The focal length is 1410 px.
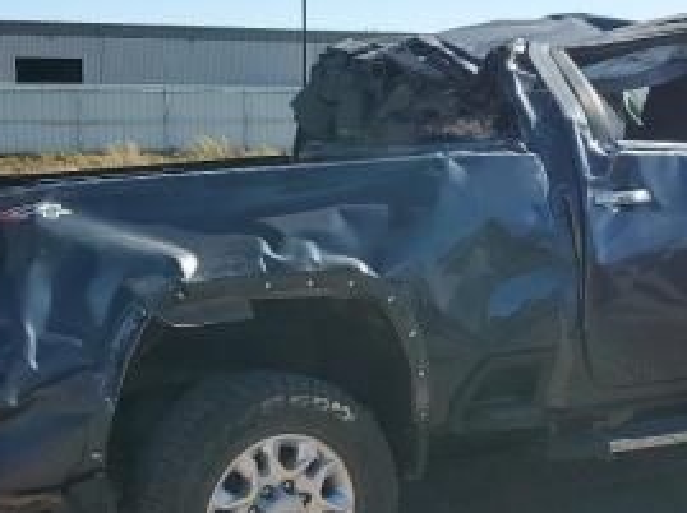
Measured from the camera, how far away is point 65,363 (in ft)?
13.1

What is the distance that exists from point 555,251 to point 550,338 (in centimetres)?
31

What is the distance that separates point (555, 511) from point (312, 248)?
6.61ft

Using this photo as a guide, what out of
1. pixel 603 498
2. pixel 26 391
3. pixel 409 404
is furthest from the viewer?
pixel 603 498

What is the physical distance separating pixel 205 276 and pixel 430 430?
1.10 m

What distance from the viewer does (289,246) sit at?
436 centimetres

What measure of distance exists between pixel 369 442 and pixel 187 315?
2.43 ft

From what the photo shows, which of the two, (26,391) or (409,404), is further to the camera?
(409,404)

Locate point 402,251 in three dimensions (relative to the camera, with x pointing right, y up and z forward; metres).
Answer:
(0.19, 0.02, 4.58)

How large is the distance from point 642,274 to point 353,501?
4.71 feet

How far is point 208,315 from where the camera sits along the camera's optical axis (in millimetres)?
4219

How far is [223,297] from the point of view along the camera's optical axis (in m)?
4.21

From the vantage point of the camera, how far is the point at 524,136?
5050mm

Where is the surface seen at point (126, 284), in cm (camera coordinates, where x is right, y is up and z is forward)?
(-62, -8, 407)

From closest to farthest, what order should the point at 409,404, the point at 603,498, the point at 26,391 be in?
the point at 26,391, the point at 409,404, the point at 603,498

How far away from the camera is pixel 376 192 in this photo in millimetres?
4588

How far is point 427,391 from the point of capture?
465 cm

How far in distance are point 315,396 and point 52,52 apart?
4737cm

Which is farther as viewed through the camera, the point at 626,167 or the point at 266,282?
the point at 626,167

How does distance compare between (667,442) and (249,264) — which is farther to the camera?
(667,442)

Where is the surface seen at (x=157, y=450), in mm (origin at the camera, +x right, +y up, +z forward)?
(-551, -575, 4165)

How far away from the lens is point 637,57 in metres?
5.82

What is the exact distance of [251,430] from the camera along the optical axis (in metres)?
4.22
